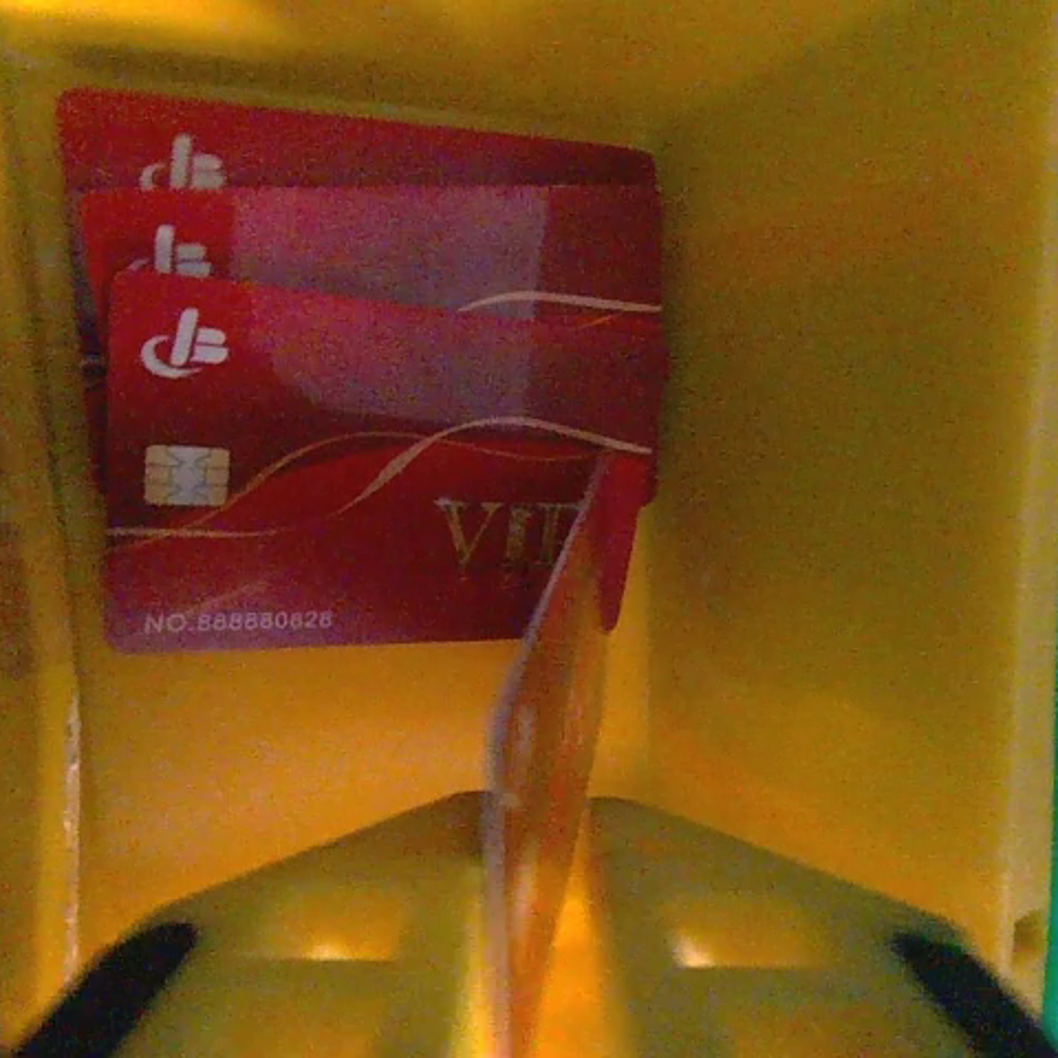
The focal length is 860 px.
**What is the longest dimension of the red card at 338,468?**
7.3 centimetres

**check: width of the red card at 338,468 < 7 centimetres? Answer yes or no.**
Yes

**Between the red card at 338,468 and the yellow bin at 832,651, what's the distance?**
7.6 centimetres

